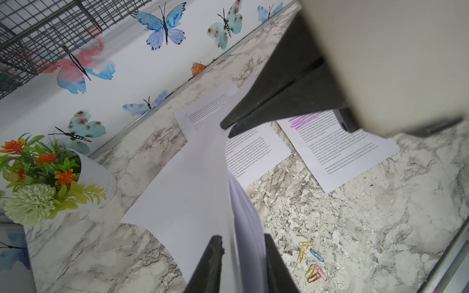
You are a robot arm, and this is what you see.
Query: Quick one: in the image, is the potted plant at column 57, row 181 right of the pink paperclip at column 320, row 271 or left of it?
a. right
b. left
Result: b.
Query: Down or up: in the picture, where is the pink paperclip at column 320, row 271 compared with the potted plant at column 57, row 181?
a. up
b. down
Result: b.
